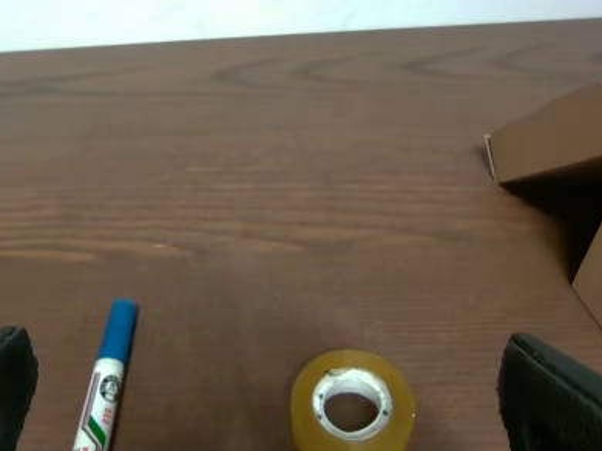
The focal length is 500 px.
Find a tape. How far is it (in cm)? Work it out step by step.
Location: (349, 371)
Opposite edges: (290, 403), (414, 403)
Size in pixels = 414 − 290 = 124 px
Actual size ≈ 5.6 cm
Depth = focal length × actual size / size in pixels = 500 × 5.6 / 124 = 22.6 cm
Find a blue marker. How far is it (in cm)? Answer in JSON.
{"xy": [110, 393], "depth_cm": 24.3}
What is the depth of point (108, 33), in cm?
59.5
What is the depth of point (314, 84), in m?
0.502
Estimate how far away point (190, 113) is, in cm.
47.3
